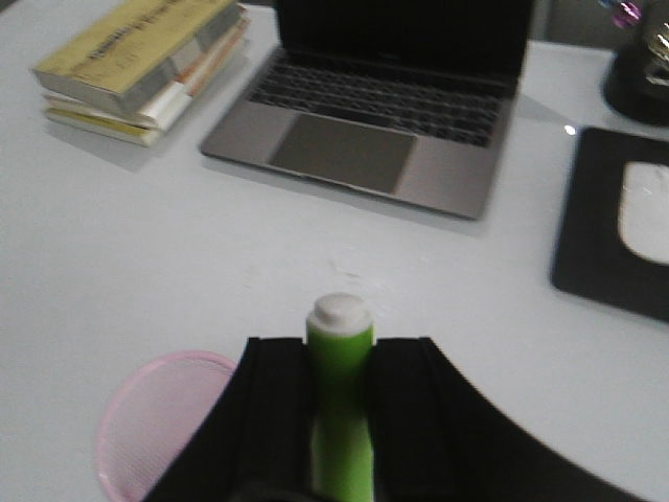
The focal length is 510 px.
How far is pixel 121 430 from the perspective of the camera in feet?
0.932

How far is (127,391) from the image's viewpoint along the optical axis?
0.291 meters

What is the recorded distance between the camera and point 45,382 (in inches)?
16.05

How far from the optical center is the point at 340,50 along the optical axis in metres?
0.640

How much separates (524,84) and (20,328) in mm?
563

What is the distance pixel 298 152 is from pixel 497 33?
0.248m

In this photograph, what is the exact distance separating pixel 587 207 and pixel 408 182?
0.162 metres

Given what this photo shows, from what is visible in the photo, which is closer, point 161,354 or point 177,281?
point 161,354

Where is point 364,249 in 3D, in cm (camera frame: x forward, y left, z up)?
(46.2, -3.0, -0.9)

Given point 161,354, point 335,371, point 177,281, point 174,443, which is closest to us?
point 335,371

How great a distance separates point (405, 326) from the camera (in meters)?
0.410

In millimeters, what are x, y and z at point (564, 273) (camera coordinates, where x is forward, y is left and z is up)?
(426, -192, -28)

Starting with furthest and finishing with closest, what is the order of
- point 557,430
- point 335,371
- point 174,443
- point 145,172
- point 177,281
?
point 145,172 > point 177,281 > point 557,430 > point 174,443 > point 335,371

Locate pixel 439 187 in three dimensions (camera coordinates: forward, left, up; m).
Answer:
(0.488, -0.103, 0.049)

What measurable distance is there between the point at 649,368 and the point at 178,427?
0.326m

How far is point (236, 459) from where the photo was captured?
3.06 inches

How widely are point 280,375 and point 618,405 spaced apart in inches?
13.56

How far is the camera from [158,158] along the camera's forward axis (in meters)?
0.565

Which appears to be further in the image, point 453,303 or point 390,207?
point 390,207

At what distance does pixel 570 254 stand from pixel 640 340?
0.085 metres

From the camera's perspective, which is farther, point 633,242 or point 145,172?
point 145,172

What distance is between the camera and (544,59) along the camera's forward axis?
614mm

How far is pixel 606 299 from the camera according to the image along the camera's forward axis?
407 mm
